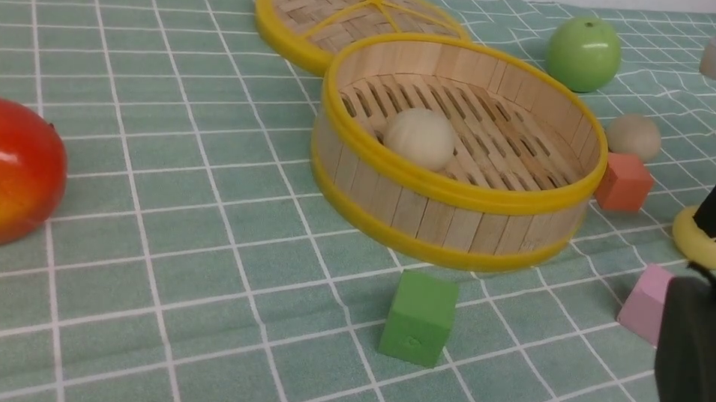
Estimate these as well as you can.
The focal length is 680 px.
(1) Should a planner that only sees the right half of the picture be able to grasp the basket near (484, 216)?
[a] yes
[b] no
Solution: [a]
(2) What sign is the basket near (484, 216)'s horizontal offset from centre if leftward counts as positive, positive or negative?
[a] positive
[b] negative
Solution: [b]
